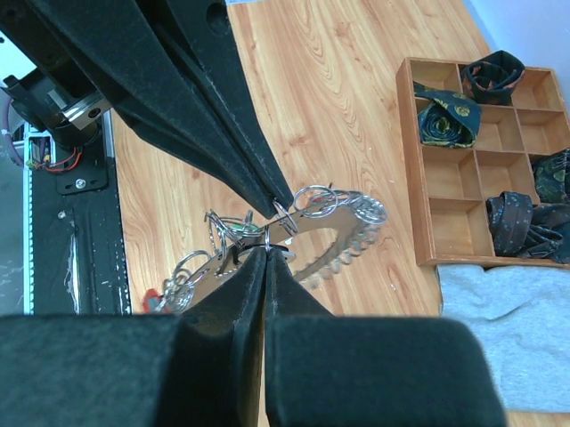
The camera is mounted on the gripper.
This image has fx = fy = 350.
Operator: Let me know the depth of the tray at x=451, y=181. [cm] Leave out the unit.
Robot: 54.9
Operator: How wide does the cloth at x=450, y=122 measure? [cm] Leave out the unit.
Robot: 8.9
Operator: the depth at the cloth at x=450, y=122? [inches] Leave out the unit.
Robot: 21.4
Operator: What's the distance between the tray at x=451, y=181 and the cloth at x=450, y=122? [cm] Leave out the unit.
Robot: 9.4
